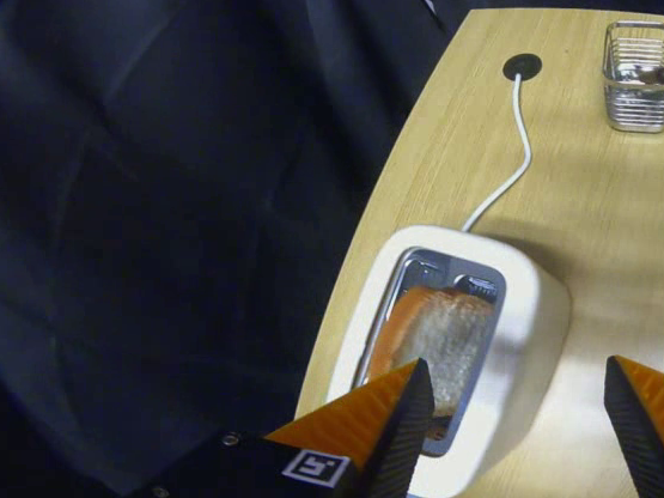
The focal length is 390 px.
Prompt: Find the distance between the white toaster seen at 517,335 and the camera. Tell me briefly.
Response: Approximately 8.5 inches.

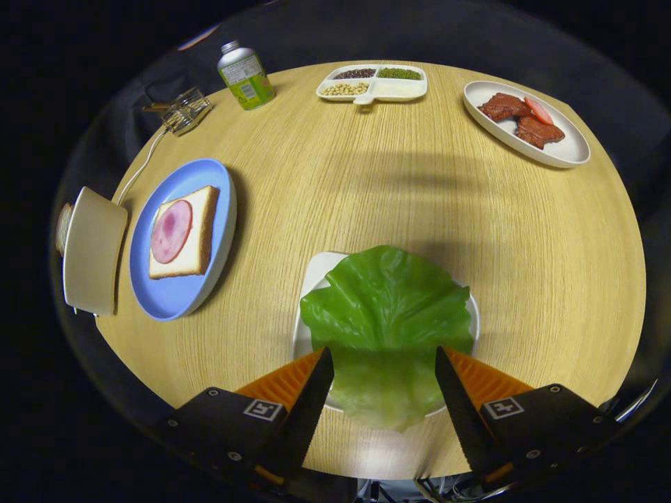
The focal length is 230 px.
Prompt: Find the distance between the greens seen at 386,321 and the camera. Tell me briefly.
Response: Approximately 5.8 inches.

